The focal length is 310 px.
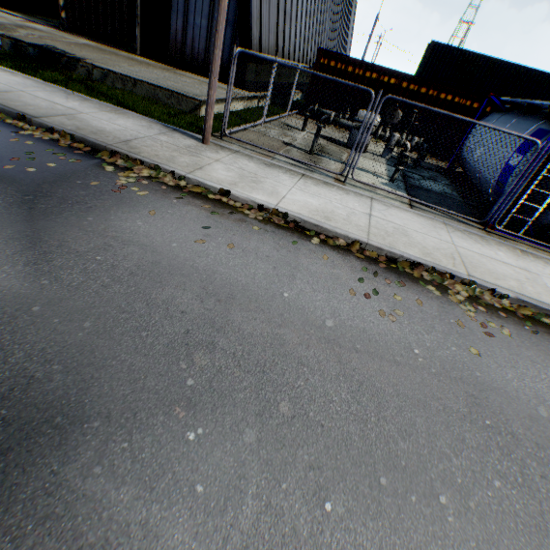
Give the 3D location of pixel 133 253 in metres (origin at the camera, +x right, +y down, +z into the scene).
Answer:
(-1.88, -0.27, 4.04)

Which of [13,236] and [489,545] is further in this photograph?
[13,236]

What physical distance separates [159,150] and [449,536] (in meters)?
7.68

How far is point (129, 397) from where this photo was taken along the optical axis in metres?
2.50

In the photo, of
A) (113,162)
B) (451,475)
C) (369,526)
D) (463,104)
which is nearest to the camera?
(369,526)

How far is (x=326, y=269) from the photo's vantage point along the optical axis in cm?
501

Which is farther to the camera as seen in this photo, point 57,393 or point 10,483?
point 57,393

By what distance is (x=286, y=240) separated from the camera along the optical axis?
5455 millimetres

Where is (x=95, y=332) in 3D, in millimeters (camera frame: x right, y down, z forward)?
(-1743, 556, 2917)

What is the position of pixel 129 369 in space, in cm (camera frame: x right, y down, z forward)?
(-131, 85, 270)

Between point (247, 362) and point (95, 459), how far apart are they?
147cm

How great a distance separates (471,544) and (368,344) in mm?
1917

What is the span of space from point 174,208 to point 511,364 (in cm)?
557

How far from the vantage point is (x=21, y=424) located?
7.00 feet

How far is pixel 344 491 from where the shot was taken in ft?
7.79

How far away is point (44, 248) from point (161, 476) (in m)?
3.06

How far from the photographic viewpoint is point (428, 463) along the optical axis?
2.75 m

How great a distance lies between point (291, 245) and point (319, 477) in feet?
11.9

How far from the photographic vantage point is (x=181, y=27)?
15092 millimetres

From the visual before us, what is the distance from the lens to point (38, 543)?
169 centimetres

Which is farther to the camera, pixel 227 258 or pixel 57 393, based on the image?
pixel 227 258

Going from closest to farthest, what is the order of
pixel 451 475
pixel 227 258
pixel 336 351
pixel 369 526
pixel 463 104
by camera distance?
1. pixel 369 526
2. pixel 451 475
3. pixel 336 351
4. pixel 227 258
5. pixel 463 104

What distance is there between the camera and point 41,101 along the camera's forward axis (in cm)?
756
